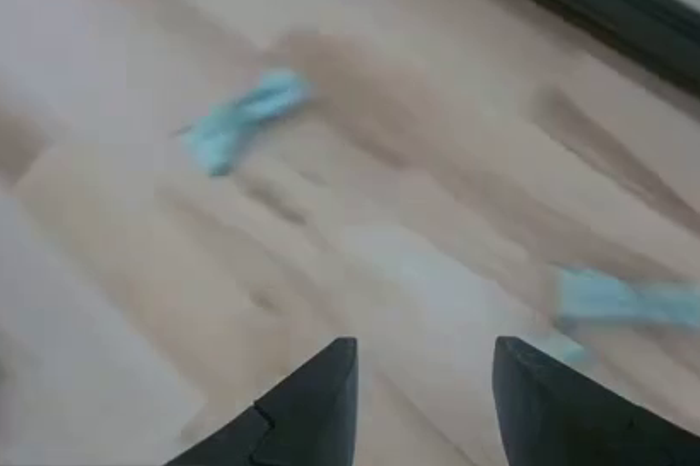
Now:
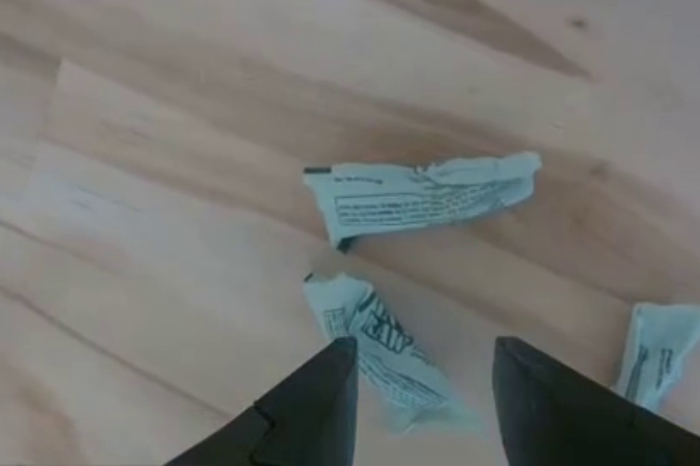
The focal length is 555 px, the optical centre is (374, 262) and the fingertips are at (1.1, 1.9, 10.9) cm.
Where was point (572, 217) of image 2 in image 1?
out of view
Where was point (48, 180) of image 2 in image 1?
[376, 234]
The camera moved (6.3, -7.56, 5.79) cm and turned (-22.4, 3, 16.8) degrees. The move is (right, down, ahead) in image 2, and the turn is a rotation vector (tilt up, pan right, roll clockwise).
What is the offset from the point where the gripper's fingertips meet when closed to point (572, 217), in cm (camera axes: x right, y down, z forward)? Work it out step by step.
Match in image 1: out of view, so can't triangulate
Estimated depth ≈ 14.7 cm
Right of the camera = (x − centre x) × depth ÷ focal length = (572 − 374) × 14.7 ÷ 555 = 5.2 cm
Down from the camera = (y − centre y) × depth ÷ focal length = (217 − 262) × 14.7 ÷ 555 = -1.2 cm
Offset = (right, down, depth) − fingertips = (5.2, -1.2, 14.7) − (1.1, 1.9, 10.9) = (4.1, -3.1, 3.8) cm
Would closing now pinch that exact spot? no
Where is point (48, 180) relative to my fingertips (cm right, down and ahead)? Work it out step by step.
Match in image 1: (376, 234)
Lens distortion: small
Corrected for the turn = (376, 234) rotated by (22.4, -3, -16.8) degrees = (302, 8)
Parallax in x = 302 − 48 = 254 px
Pixels from centre = 302 − 374 = -72 px
Depth = (focal length × move right − pixels from centre × move ahead) ÷ parallax = (555 × 6.3 − (-72) × 5.79) ÷ 254 = (3496.5 − (-416.88)) ÷ 254 = 3913.38 ÷ 254 = 15.4 cm
Right of the camera = (x − centre x) × depth ÷ focal length = (48 − 374) × 15.4 ÷ 555 = -9.0 cm
Down from the camera = (y − centre y) × depth ÷ focal length = (180 − 262) × 15.4 ÷ 555 = -2.3 cm
Offset = (right, down, depth) − fingertips = (-9.0, -2.3, 15.4) − (1.1, 1.9, 10.9) = (-10.1, -4.2, 4.5) cm
Would closing now pinch that exact spot? no
